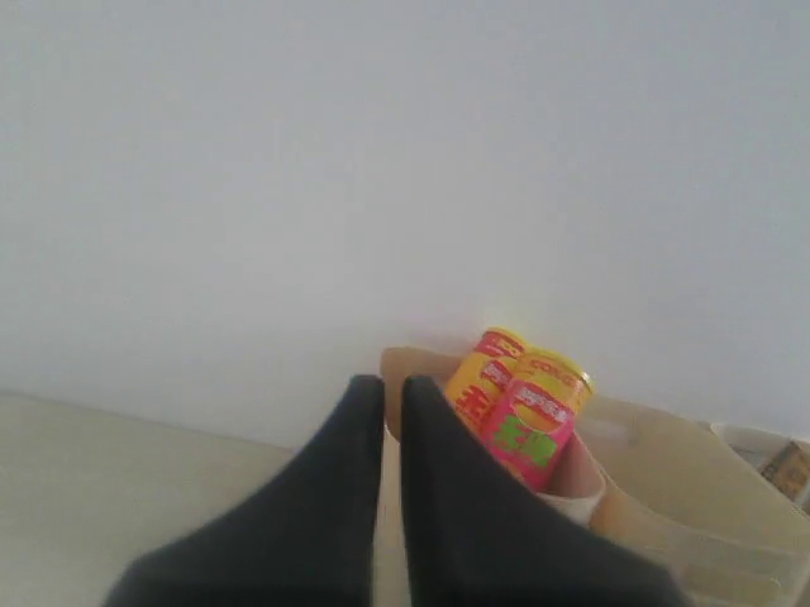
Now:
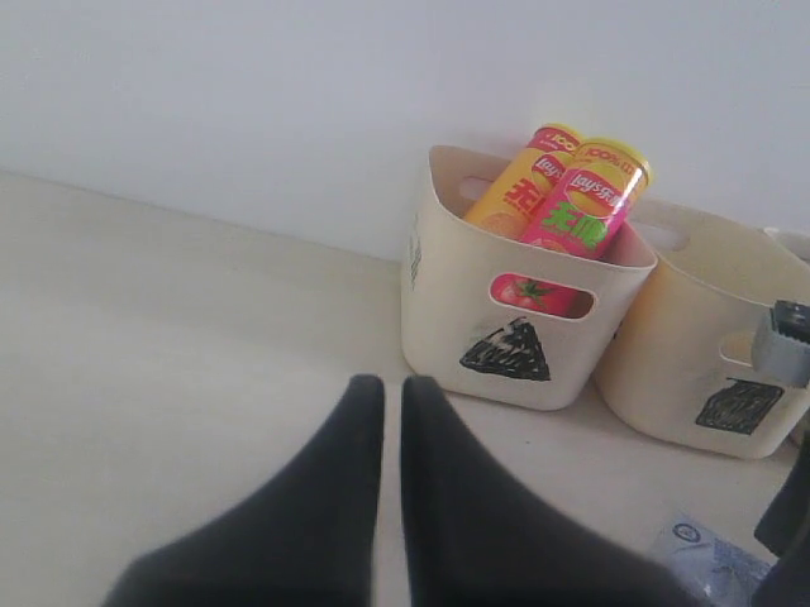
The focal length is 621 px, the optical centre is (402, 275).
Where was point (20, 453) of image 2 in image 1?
out of view
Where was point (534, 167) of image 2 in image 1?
[482, 373]
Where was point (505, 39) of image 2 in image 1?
[449, 253]
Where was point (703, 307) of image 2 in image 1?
[654, 536]
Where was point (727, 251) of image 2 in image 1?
[677, 448]
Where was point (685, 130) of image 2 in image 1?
[623, 332]
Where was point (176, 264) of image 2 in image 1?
[115, 485]
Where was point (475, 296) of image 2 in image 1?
hidden
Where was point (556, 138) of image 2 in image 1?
[501, 343]
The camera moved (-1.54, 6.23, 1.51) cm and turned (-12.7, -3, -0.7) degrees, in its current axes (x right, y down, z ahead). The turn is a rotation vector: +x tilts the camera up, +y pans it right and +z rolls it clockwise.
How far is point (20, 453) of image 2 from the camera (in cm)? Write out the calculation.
In image 1: out of view, so can't triangulate
Depth by eye ≈ 33.9 cm
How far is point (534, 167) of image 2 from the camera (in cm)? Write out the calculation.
In image 1: (482, 373)
Lens distortion: small
Corrected for the turn = (482, 373) rotated by (12.7, 3, 0.7) degrees = (514, 236)
Shift in y = 236 - 167 = 69 px
Pixels from centre = 236 - 275 = -39 px
Depth = (focal length · move down - pixels from centre · move ahead) / shift = (621 · 6.23 - (-39) · 1.51) / 69 = (3868.83 - (-58.89)) / 69 = 3927.72 / 69 = 56.9 cm
